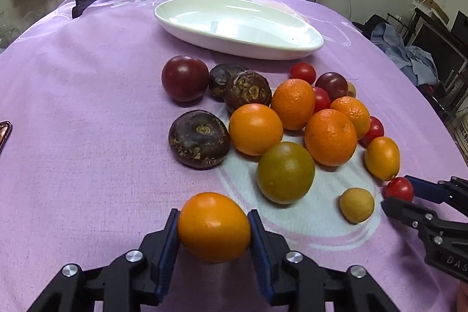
(1) How wide should I open the fingers to get around the small orange fruit? No need to be exact.
Solution: About 0.04 m
(2) Along the viewing direction, how far away is the empty white oval dish? No need to be exact.
Solution: About 0.30 m
(3) From the camera, how far is the small orange fruit? No need to be exact.
Solution: About 0.09 m
